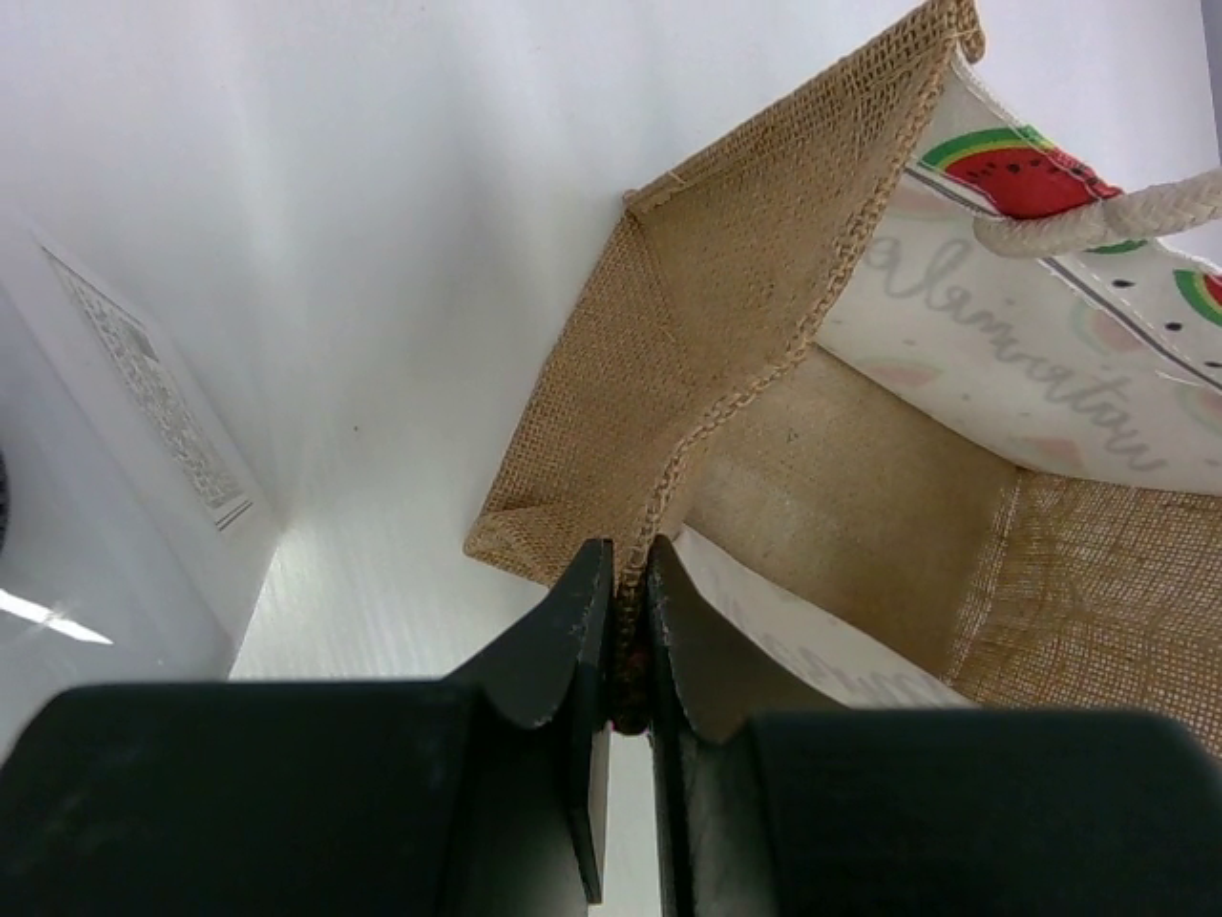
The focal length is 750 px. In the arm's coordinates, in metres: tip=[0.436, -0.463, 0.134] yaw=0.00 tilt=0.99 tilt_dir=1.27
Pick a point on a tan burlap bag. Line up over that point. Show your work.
Tan burlap bag: pixel (1093, 574)
Going straight down, the gripper lands at: (508, 535)
Gap right in the image ≈ 0.213 m
Gap up in the image ≈ -0.017 m
Image right, in the arm's axes = (cos(yaw), sin(yaw)) = (cos(0.00), sin(0.00)) = (1.000, 0.000)
Image up, in the arm's axes = (-sin(yaw), cos(yaw)) = (0.000, 1.000)
Move = gap right × image right + gap up × image up = 0.213 × (1.000, 0.000) + (-0.017) × (0.000, 1.000) = (0.213, -0.017) m
Goal = tip + move = (0.436, -0.463) + (0.213, -0.017) = (0.649, -0.480) m
Length of the move = √(0.213² + (-0.017)²) = 0.214 m
Lined up already (within 0.02 m)? 0.214 ≥ 0.02, so no
